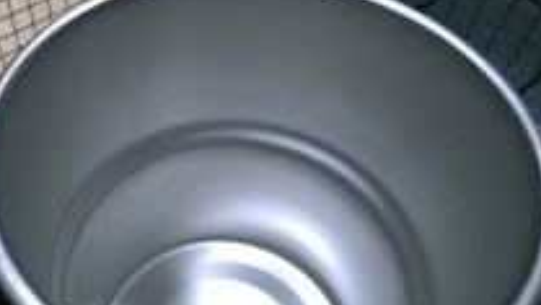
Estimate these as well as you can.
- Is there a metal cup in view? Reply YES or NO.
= YES.
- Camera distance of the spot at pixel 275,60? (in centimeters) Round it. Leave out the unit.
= 10
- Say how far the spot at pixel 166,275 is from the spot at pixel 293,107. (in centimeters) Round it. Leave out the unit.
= 4
